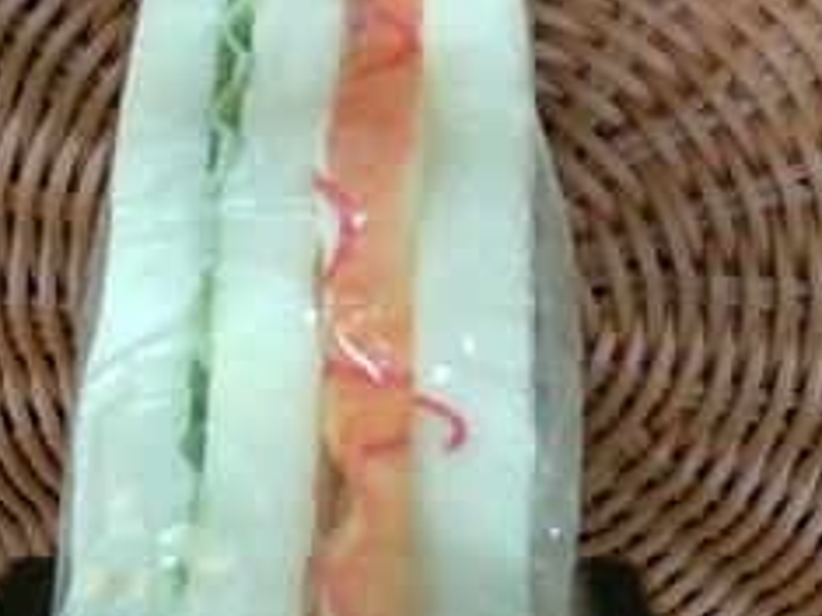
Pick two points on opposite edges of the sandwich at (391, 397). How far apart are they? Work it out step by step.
Physical size: about 5.5 cm
Opposite edges: (77, 392), (573, 400)
Apparent size = sqrt((573 - 77)^2 + (400 - 392)^2) = 496 px
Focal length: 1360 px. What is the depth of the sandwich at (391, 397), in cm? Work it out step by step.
Distance = focal length * physical size / apparent size = 1360 * 5.5 / 496 = 15.1 cm
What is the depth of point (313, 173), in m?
0.154
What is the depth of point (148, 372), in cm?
14.8
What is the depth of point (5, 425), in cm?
23.5
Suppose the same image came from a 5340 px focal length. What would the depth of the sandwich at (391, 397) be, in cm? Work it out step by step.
Distance = focal length * physical size / apparent size = 5340 * 5.5 / 496 = 59.2 cm
